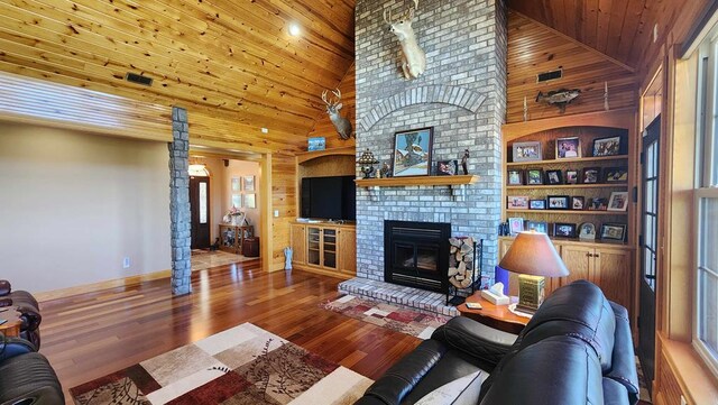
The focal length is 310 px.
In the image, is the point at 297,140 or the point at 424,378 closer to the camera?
the point at 424,378

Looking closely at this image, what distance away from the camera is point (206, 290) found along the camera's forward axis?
475 centimetres

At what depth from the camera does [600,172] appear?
3.63 metres

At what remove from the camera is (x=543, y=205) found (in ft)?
12.9

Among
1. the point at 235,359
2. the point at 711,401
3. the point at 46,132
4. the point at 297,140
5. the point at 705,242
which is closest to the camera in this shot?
the point at 711,401

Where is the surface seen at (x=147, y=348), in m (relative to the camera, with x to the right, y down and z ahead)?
(-1.98, 1.36, 2.94)

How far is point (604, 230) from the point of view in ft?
11.7

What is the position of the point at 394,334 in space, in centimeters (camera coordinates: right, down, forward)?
(36, 135, 322)

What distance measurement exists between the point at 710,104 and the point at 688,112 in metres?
0.11

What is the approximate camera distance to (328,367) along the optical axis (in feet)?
8.53

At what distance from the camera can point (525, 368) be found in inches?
32.0

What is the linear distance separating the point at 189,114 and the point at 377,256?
3518 millimetres

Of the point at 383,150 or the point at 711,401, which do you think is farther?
the point at 383,150

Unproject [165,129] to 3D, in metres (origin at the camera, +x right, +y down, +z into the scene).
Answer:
(-2.77, -1.04, 4.50)

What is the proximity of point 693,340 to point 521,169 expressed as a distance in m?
2.68

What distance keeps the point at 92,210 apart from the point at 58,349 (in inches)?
102

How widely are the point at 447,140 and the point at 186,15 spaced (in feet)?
11.1

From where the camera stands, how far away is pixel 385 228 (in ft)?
15.2

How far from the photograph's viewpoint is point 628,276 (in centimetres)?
321

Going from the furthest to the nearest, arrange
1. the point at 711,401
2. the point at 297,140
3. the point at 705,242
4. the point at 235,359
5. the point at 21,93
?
the point at 297,140 → the point at 21,93 → the point at 235,359 → the point at 705,242 → the point at 711,401

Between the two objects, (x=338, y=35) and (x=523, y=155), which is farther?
(x=338, y=35)

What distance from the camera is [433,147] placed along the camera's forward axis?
13.7 ft

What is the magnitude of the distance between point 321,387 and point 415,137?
10.4 ft
